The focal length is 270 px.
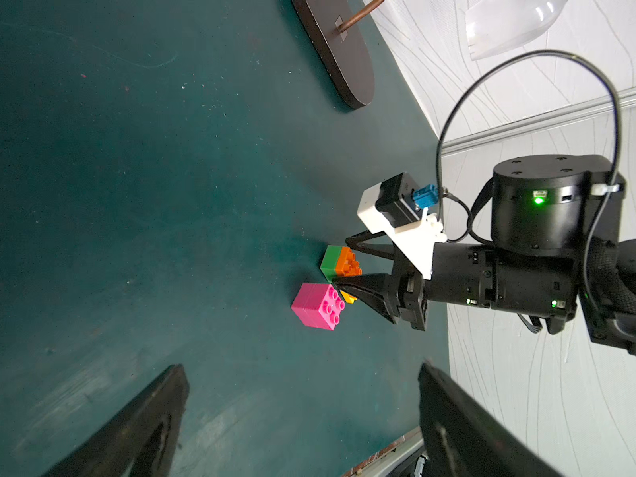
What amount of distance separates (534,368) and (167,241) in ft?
2.584

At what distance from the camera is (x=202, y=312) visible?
201 mm

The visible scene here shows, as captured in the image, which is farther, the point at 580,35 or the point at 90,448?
the point at 580,35

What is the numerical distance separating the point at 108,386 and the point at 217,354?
70 mm

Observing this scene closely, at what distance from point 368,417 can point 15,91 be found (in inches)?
17.75

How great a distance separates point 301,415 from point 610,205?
0.298m

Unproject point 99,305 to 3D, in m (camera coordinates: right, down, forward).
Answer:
(-0.129, 0.037, 0.152)

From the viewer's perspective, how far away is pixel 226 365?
8.39 inches

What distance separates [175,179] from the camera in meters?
0.191

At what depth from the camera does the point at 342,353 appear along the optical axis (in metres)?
0.339

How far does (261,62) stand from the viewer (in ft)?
0.877

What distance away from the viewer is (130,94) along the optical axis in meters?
0.170

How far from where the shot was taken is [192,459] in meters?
0.188

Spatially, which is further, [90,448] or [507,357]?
[507,357]

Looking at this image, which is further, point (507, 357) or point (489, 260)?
point (507, 357)

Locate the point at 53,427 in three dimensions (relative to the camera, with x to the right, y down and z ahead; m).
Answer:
(-0.137, 0.092, 0.134)

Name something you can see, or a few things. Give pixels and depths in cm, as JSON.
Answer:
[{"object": "orange brick", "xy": [349, 262], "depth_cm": 30.6}]

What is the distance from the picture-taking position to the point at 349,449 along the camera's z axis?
0.337m
